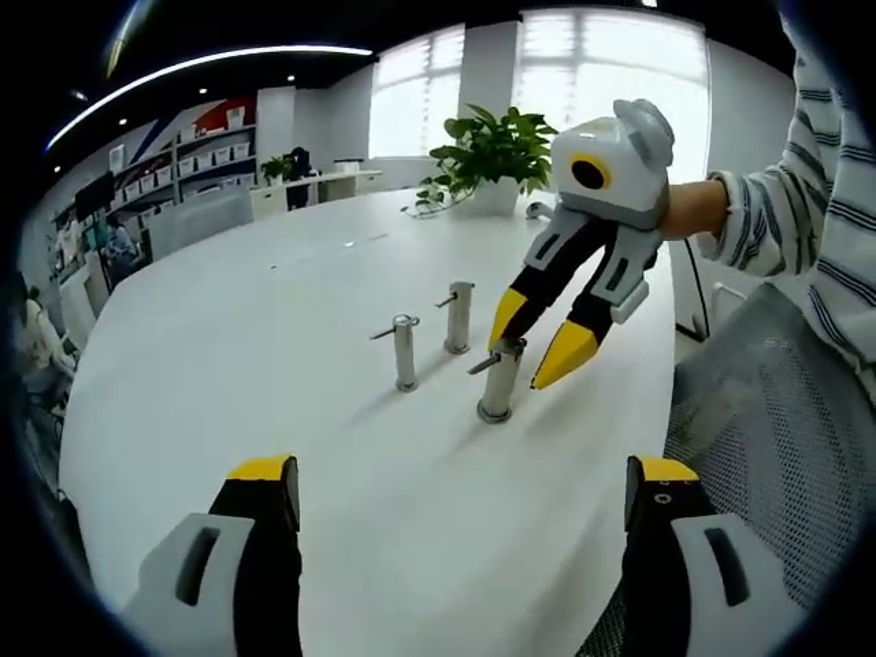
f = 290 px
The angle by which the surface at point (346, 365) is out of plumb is 90 degrees.
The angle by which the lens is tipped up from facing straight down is 56 degrees.
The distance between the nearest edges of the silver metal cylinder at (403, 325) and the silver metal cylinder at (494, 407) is 5.3 centimetres.
